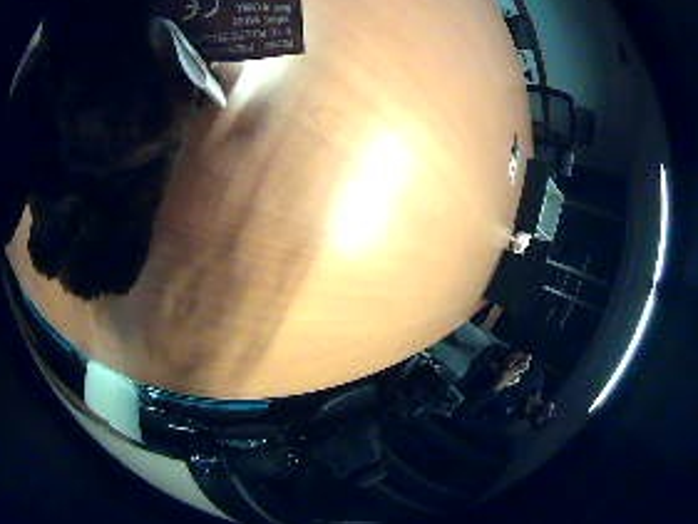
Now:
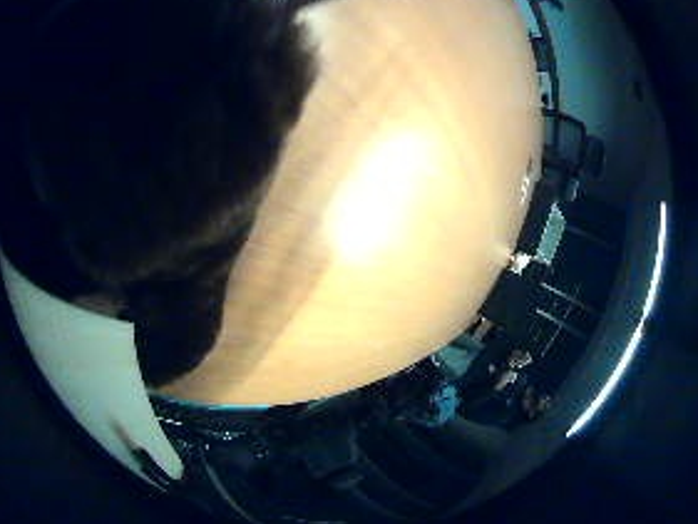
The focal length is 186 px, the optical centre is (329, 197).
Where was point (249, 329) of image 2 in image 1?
[244, 320]
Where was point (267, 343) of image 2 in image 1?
[263, 334]
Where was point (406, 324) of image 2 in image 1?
[404, 312]
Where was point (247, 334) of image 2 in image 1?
[243, 325]
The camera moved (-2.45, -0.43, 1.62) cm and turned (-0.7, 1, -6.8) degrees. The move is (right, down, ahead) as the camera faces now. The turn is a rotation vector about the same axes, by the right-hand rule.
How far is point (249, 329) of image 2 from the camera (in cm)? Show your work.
Same point in image 1: (244, 320)
Lens distortion: too large to triangulate
Depth ~ 10.6 cm
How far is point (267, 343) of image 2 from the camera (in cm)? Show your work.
Same point in image 1: (263, 334)
Lens distortion: too large to triangulate
Depth ~ 11.7 cm
